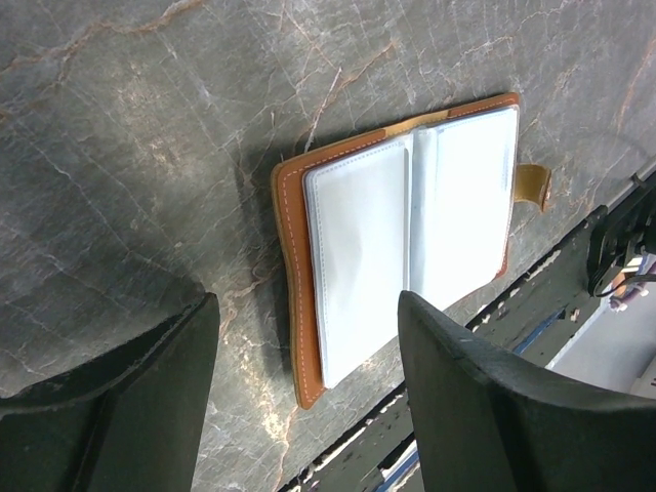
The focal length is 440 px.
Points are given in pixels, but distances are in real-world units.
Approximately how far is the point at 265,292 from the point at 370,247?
0.05 m

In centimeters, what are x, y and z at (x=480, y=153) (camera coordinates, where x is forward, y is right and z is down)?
(21.2, 7.2, -4.4)

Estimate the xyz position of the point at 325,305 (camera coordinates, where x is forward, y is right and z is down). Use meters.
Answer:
(0.172, -0.001, 0.023)

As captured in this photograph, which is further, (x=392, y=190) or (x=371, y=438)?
(x=371, y=438)

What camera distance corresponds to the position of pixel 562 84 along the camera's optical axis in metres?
0.26

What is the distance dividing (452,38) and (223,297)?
0.14 meters

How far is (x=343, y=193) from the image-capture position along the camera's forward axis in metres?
0.16

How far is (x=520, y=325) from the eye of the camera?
0.33 m

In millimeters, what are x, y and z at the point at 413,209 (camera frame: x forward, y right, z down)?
(199, 38, -16)

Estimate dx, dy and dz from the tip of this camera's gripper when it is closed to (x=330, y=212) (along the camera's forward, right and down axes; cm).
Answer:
(1.1, 0.8, -3.1)

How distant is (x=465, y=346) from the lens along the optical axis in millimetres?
97

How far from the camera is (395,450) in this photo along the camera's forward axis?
0.885 feet

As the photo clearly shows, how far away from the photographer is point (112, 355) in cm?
9.0

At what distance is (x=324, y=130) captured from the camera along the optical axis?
0.532 feet

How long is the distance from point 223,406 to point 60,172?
10.5 centimetres

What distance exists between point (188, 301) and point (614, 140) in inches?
13.48

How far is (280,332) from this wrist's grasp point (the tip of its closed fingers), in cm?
3.6

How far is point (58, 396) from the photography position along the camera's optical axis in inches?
2.63

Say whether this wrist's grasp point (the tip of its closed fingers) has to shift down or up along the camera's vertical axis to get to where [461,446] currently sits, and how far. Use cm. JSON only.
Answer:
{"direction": "down", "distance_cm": 2.0}

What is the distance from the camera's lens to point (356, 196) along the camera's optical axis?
16.6cm

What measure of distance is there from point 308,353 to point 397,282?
0.05 metres

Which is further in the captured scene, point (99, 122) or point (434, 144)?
point (434, 144)

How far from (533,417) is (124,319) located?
0.12m

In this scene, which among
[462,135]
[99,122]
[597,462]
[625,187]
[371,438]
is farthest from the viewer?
[625,187]

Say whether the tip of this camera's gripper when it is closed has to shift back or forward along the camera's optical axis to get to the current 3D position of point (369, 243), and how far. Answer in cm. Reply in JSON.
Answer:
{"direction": "forward", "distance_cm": 3.1}

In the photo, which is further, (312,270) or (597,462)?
(312,270)

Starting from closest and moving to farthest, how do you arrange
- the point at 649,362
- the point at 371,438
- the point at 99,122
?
the point at 99,122 → the point at 371,438 → the point at 649,362
